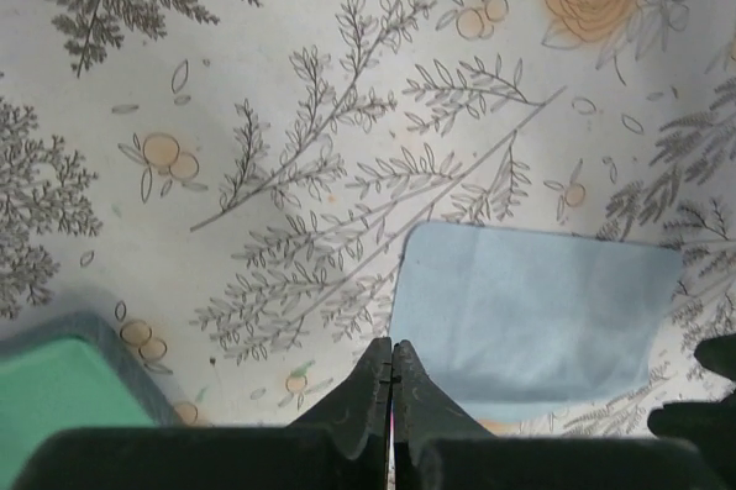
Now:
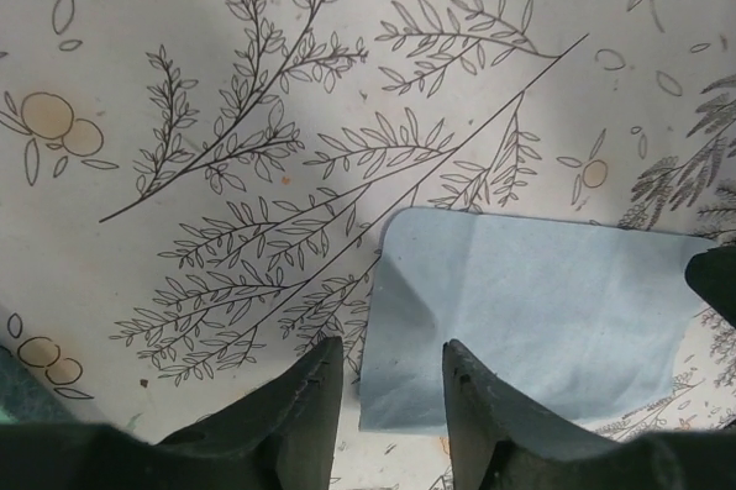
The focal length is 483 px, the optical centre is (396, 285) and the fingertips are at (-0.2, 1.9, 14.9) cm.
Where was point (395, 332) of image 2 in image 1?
[414, 323]
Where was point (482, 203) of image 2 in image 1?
[484, 218]
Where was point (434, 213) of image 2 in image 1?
[446, 226]
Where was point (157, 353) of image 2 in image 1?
[224, 336]
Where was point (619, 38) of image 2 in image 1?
[590, 90]
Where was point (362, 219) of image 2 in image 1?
[389, 230]
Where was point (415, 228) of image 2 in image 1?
[431, 238]
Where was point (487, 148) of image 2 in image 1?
[487, 175]
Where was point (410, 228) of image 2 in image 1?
[427, 238]
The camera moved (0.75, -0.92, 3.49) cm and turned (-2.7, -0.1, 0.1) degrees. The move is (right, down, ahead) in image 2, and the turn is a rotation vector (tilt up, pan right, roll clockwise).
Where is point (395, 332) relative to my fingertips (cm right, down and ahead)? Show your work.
Match in image 1: (414, 323)
Lens distortion: small
With the camera's turn undone = (414, 323) rotated by (2.7, 0.1, -0.1) degrees = (415, 300)
Parallax in y = 300 - 332 = -32 px
Pixels from centre = 300 - 285 = 15 px
Depth = (focal length * move down - pixels from centre * move ahead) / parallax = (483 * (-0.92) - 15 * 3.49) / (-32) = (-444.36 - 52.35) / (-32) = -496.71 / (-32) = 15.5 cm
Right of the camera = (x - centre x) * depth / focal length = (395 - 396) * 15.5 / 483 = 0.0 cm
Down from the camera = (y - centre y) * depth / focal length = (332 - 285) * 15.5 / 483 = 1.5 cm
Offset = (right, down, depth) - fingertips = (0.0, 1.5, 15.5) - (-0.2, 1.9, 14.9) = (0.2, -0.4, 0.6) cm
Between the fingers? maybe
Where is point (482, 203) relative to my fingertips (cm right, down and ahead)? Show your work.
Match in image 1: (484, 218)
Lens distortion: small
With the camera's turn undone = (484, 218) rotated by (2.7, 0.1, -0.1) degrees = (485, 194)
Parallax in y = 194 - 203 = -9 px, too small to triangulate
Estimated depth ≈ 14.7 cm
Right of the camera = (x - centre x) * depth / focal length = (482 - 396) * 14.7 / 483 = 2.6 cm
Down from the camera = (y - centre y) * depth / focal length = (203 - 285) * 14.7 / 483 = -2.5 cm
Offset = (right, down, depth) - fingertips = (2.6, -2.5, 14.7) - (-0.2, 1.9, 14.9) = (2.8, -4.4, -0.2) cm
Between the fingers? no
